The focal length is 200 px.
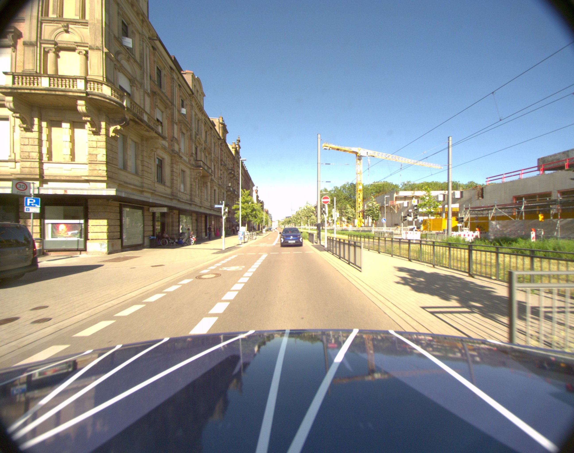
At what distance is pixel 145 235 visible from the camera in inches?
569

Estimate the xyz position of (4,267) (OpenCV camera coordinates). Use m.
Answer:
(-7.63, 1.05, 5.42)

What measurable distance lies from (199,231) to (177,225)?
6.37 meters

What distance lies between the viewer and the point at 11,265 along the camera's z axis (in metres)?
5.51

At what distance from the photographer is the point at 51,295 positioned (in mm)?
5269

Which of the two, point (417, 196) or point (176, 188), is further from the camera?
point (417, 196)

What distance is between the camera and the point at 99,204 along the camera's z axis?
1104 cm

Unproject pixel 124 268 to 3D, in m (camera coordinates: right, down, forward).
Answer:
(-7.15, 1.73, 8.81)

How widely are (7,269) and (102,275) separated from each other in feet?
7.63

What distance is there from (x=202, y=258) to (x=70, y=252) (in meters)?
6.96

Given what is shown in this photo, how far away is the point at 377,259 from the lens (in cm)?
1022

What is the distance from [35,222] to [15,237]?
25.0ft

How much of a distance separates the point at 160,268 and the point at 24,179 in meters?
9.25

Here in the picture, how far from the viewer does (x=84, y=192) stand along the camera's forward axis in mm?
9381

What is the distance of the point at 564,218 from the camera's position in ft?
62.1

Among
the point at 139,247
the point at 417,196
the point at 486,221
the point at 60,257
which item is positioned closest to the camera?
the point at 60,257

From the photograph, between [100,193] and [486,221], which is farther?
[486,221]

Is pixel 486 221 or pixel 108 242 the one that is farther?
pixel 486 221

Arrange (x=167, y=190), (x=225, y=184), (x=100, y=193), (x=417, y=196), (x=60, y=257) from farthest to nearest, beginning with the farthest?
(x=417, y=196) > (x=225, y=184) > (x=167, y=190) > (x=60, y=257) > (x=100, y=193)

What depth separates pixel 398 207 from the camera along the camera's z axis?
51.8m

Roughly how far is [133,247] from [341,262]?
13526 mm

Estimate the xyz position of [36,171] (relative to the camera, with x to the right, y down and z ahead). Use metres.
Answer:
(-13.37, -3.03, 10.71)

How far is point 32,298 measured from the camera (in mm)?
5032
